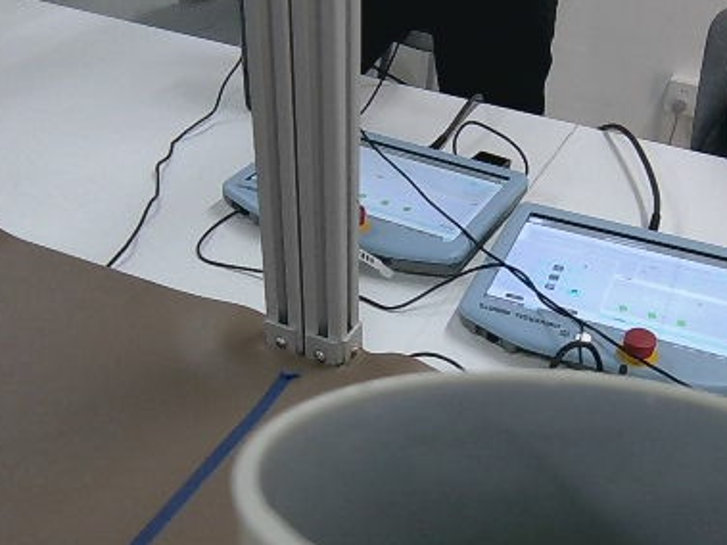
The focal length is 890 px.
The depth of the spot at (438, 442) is 14.6cm.
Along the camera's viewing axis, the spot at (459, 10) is 156.1cm out.
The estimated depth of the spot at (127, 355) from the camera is 66.1cm.
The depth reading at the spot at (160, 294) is 72.3cm.
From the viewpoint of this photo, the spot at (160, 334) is 68.2cm away.
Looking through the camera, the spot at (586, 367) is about 76.9cm away.
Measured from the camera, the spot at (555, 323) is 81.2cm away.
